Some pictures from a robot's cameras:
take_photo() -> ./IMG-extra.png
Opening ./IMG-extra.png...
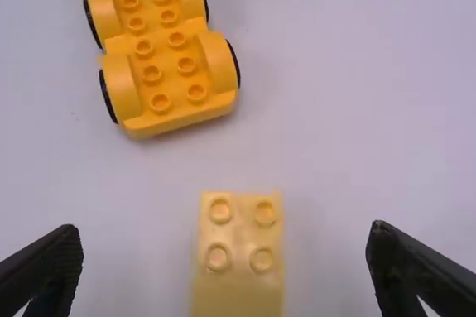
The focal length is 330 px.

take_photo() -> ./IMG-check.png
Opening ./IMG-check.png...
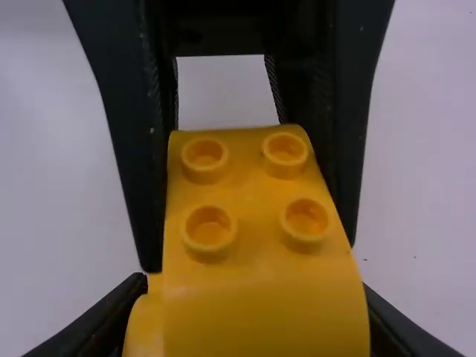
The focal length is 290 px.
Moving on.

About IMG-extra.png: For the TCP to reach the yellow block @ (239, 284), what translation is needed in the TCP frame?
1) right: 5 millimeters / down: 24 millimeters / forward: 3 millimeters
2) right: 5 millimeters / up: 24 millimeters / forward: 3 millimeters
1) right: 5 millimeters / down: 24 millimeters / forward: 3 millimeters
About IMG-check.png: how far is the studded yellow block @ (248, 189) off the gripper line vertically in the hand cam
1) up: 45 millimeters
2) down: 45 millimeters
1) up: 45 millimeters
